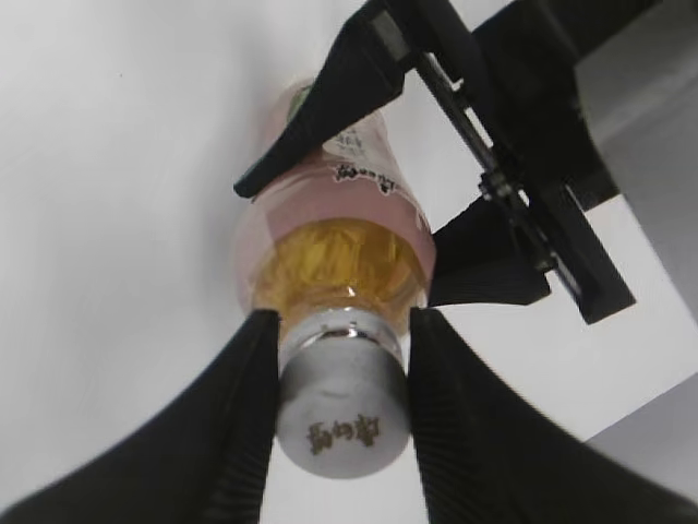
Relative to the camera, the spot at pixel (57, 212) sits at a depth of 26.4 cm.
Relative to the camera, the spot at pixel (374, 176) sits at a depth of 15.2 cm.
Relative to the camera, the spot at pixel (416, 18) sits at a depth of 14.5 cm.
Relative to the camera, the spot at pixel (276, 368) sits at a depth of 11.1 cm.
